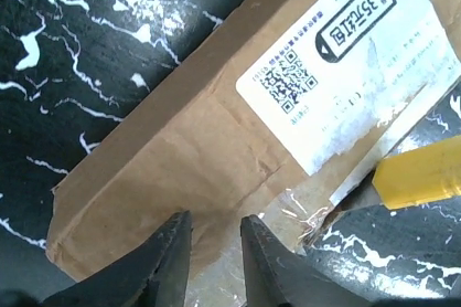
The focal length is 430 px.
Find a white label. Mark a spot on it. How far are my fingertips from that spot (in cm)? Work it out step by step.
Where the fingertips would meet: at (212, 224), depth ≈ 14.9 cm
White label: at (350, 65), depth ≈ 15.1 cm
Ahead = object depth − fingertip depth = 15.1 − 14.9 = 0.2 cm
Right of the fingertips ≈ 4.8 cm
Down from the fingertips ≈ -5.5 cm
Total distance = √(ahead² + right² + down²) = √(0.2² + 4.8² + (-5.5)²) = 7.3 cm
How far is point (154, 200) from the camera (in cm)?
14.3
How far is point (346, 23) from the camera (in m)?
0.15
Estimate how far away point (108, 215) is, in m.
0.14
